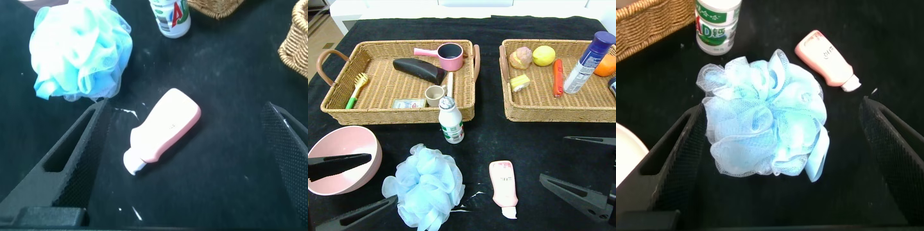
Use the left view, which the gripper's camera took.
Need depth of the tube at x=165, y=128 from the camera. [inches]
10.0in

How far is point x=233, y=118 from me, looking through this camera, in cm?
25.6cm

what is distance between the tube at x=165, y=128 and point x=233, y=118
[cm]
8.6cm

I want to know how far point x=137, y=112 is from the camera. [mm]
304mm

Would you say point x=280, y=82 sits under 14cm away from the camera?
no

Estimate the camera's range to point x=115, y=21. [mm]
290mm

